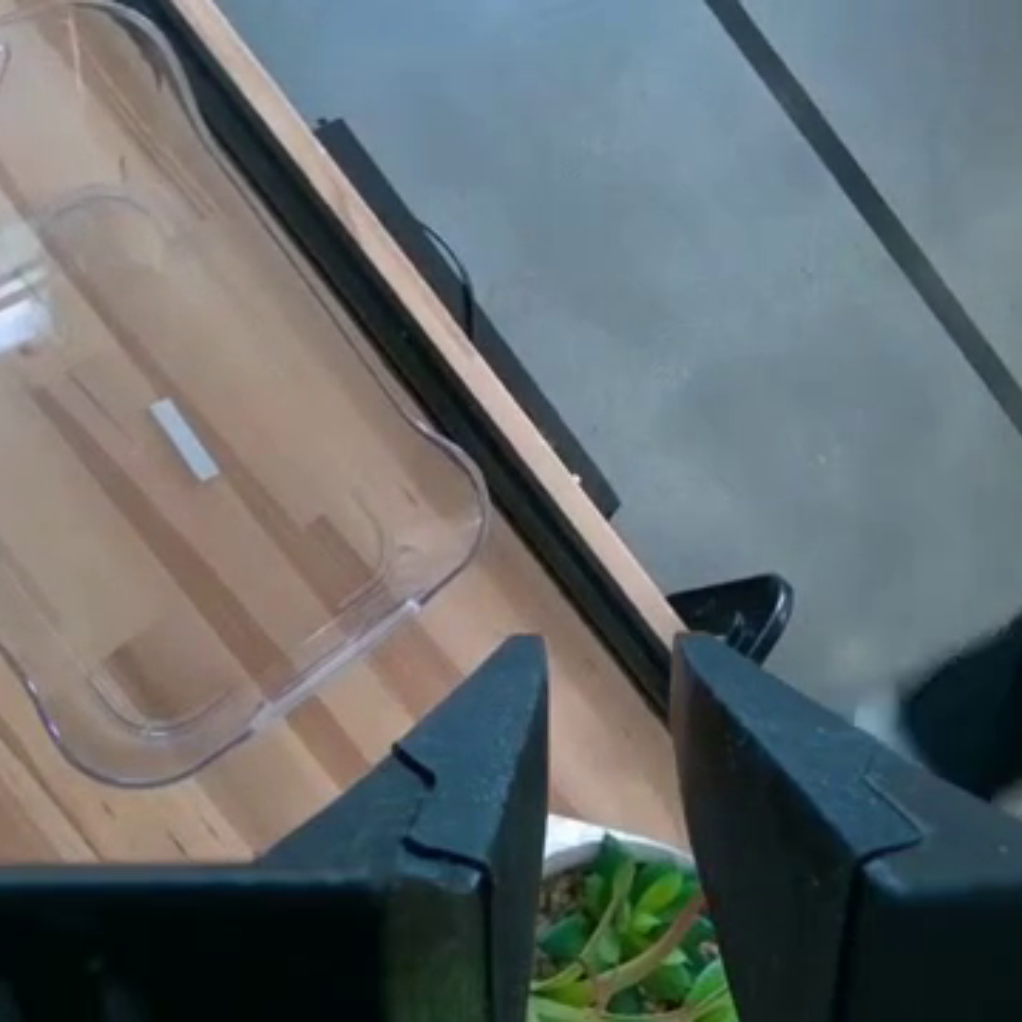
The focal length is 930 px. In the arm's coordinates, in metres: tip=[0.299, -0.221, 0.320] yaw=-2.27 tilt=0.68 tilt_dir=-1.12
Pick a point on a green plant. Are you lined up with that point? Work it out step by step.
Green plant: pixel (631, 963)
Going straight down, the gripper lands at: (320, 730)
Offset right in the picture ≈ 0.085 m
Offset up in the picture ≈ -0.073 m
Picture right, in the arm's axes = (cos(yaw), sin(yaw)) = (cos(-2.27), sin(-2.27)) = (-0.644, -0.765)
Picture up, in the arm's axes = (-sin(yaw), cos(yaw)) = (0.765, -0.644)
Move = offset right × picture right + offset up × picture up = 0.085 × (-0.644, -0.765) + (-0.073) × (0.765, -0.644) = (-0.111, -0.018) m
Target = tip + move = (0.299, -0.221) + (-0.111, -0.018) = (0.188, -0.239) m
Distance to move = √((-0.111)² + (-0.018)²) = 0.112 m
Lined up (within 0.02 m)? 0.112 ≥ 0.02, so no
